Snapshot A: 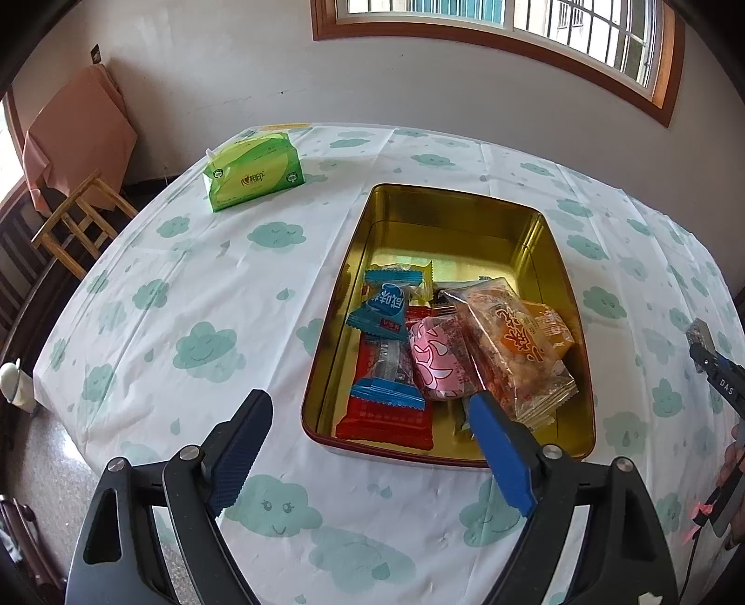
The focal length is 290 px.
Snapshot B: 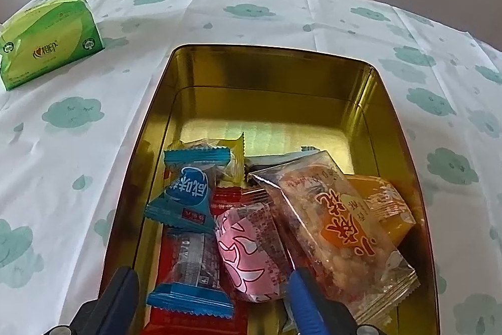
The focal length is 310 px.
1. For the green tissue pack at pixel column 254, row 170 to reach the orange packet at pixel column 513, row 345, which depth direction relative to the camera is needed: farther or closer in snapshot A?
closer
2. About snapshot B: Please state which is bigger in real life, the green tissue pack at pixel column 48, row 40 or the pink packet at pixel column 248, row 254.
the green tissue pack
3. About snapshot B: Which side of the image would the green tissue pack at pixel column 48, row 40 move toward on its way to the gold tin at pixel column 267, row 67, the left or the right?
right
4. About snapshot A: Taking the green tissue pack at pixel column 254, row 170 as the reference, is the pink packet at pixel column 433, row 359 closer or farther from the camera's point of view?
closer
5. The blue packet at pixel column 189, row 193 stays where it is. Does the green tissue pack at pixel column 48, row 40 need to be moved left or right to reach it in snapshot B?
right
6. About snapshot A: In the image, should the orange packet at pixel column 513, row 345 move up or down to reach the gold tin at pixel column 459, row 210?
up
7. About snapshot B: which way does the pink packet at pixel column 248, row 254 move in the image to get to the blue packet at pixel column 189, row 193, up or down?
up
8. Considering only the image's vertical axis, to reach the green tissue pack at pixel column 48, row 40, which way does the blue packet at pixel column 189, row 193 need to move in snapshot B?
up
